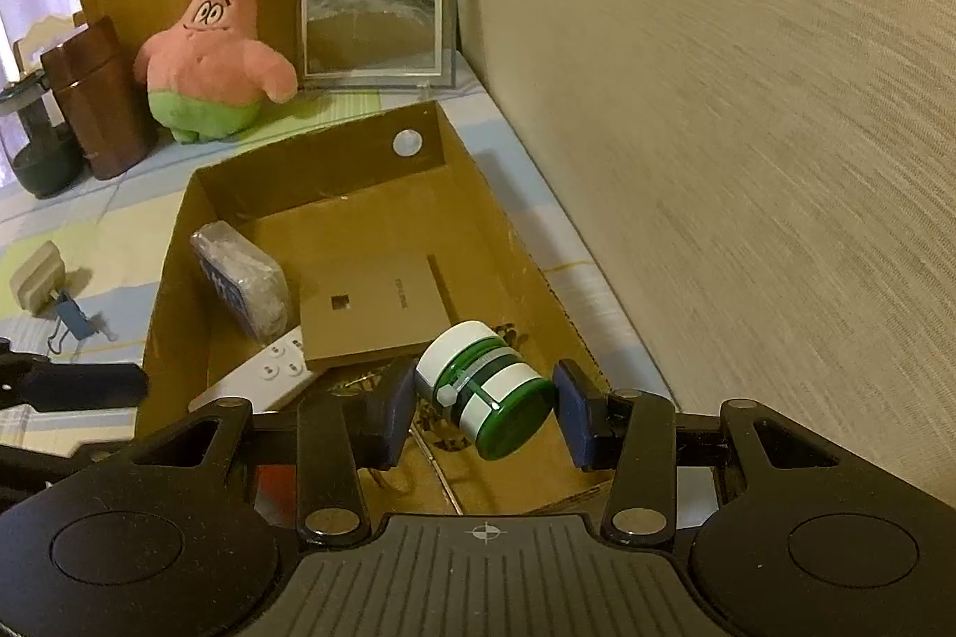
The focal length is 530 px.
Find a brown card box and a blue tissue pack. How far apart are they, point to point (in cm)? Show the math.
Brown card box: at (375, 307), depth ≈ 31.1 cm
Blue tissue pack: at (242, 283), depth ≈ 28.4 cm
Offset in the image plane ≈ 7.7 cm
Depth offset = 31.1 − 28.4 = 2.7 cm
Total distance = √(offset in the image plane² + depth offset²) = √(7.7² + 2.7²) = 8.2 cm
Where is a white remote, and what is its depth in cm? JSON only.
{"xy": [263, 377], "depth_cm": 27.5}
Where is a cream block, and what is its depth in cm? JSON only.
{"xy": [36, 279], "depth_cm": 34.2}
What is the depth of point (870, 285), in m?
0.121
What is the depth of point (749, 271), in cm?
18.4
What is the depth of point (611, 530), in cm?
5.7
